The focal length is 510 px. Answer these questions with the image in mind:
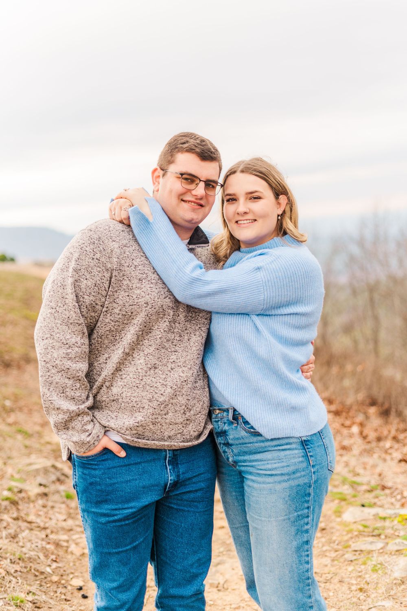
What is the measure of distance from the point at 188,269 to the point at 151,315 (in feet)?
0.85

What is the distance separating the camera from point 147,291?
2.25 meters

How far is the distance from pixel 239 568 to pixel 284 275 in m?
2.94

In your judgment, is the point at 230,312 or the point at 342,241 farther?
the point at 342,241

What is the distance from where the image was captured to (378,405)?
32.5ft

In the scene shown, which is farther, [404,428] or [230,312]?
[404,428]

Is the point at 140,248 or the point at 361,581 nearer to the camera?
the point at 140,248

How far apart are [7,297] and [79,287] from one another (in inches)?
536

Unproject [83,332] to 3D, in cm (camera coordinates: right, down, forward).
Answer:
(-50, 11, 217)

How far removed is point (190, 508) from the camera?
2.42 meters

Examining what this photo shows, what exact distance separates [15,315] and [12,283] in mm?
4019

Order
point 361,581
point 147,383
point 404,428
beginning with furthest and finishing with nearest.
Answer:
point 404,428
point 361,581
point 147,383

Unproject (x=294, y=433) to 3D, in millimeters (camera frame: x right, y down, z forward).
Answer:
(398, 558, 2250)

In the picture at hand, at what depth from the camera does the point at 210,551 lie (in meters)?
2.55

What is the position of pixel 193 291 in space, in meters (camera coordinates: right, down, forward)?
(-0.04, -0.06, 2.22)

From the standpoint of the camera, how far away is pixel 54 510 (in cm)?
465

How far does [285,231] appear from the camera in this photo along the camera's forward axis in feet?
8.54

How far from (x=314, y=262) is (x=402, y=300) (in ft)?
67.2

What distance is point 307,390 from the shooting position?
2383 mm

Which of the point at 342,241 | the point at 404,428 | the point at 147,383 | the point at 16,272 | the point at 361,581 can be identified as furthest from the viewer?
the point at 342,241

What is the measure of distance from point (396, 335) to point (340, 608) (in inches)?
730

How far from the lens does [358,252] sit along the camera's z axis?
25203 mm

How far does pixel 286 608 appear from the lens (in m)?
2.21
